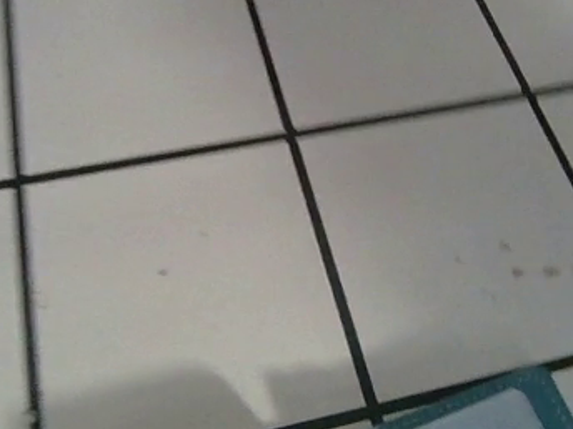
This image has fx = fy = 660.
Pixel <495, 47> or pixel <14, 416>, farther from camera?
That would be pixel <495, 47>.

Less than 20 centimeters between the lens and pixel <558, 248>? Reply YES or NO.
NO

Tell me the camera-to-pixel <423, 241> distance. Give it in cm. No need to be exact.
23 centimeters from the camera.

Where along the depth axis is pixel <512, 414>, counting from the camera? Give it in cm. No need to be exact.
It's about 21 centimeters away.

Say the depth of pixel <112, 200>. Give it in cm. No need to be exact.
Roughly 23 centimeters.

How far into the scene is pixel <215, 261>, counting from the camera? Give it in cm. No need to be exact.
22 centimeters, roughly.

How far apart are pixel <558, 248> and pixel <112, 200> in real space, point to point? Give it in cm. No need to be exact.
roughly 16 centimeters

